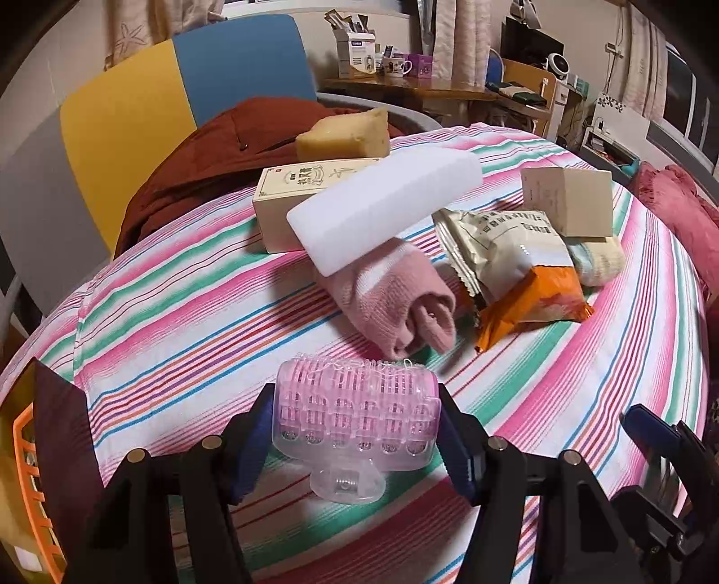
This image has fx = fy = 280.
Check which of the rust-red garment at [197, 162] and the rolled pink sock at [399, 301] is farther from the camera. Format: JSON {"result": "rust-red garment"}
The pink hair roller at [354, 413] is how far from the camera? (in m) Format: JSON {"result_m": 0.096}
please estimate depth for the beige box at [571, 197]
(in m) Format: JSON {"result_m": 0.132}
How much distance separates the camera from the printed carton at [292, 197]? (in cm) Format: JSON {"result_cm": 15.9}
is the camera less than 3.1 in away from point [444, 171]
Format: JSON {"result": false}
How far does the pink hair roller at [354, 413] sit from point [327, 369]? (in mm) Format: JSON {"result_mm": 20}
